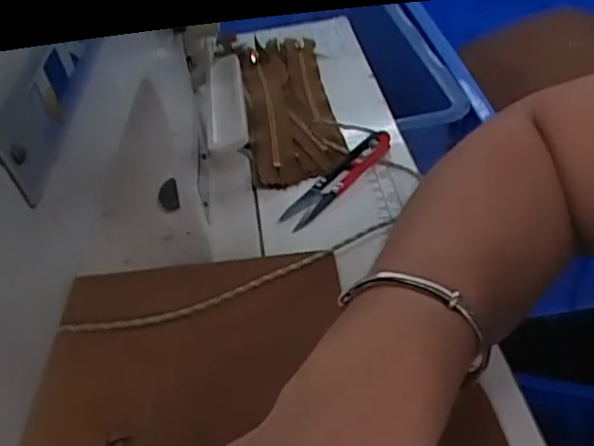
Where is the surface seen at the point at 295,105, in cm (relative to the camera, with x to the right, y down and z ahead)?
(-0.1, -9.2, 49.6)

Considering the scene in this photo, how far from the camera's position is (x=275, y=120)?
1.576 ft

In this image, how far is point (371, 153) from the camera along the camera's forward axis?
0.439m

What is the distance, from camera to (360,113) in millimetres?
600

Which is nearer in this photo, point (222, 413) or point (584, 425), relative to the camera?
point (222, 413)

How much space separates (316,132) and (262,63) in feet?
0.473

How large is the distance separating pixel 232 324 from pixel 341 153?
16.8 centimetres

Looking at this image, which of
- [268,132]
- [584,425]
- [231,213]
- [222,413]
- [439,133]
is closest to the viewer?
[222,413]

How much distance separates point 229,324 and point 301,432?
5.21 inches

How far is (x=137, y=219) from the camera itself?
32.7cm

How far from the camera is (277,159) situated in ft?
1.455

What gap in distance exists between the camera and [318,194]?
1.375ft

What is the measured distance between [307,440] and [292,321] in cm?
13.5

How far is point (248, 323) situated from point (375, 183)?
5.62 inches

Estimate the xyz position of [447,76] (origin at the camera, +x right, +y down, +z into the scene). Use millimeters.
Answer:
(146, -142, 614)

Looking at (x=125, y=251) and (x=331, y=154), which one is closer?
(x=125, y=251)

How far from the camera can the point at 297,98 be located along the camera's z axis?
0.508 m

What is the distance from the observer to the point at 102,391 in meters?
0.307

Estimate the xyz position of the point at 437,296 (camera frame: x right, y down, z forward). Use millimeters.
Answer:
(54, 28, 245)

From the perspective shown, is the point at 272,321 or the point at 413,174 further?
the point at 413,174

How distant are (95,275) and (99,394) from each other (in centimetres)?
6.3

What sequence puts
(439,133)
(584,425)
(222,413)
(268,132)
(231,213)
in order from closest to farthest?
1. (222,413)
2. (231,213)
3. (268,132)
4. (439,133)
5. (584,425)

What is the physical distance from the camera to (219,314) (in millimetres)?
336
